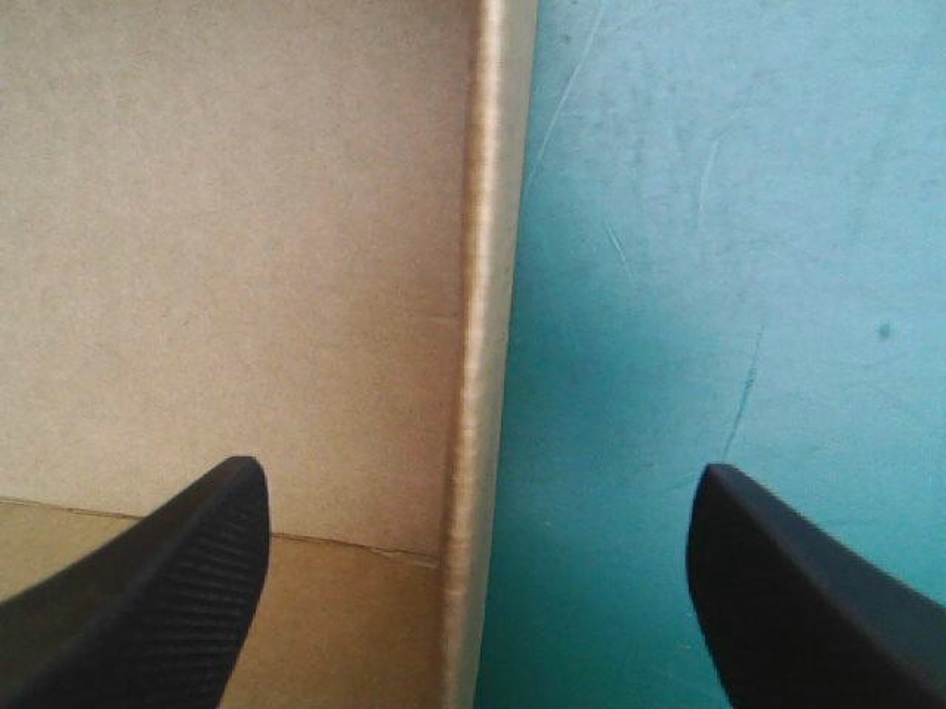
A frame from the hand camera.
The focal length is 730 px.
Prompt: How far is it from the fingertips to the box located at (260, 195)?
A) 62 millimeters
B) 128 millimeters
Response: B

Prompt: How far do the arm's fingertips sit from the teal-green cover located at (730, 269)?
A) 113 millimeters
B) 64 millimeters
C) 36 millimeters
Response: A

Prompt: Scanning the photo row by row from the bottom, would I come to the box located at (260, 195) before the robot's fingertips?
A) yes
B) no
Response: B

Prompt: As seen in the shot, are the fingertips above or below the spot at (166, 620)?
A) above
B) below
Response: A

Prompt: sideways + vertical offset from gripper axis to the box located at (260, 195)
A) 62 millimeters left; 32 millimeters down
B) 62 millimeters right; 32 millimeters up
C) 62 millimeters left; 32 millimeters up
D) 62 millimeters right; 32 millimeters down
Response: C

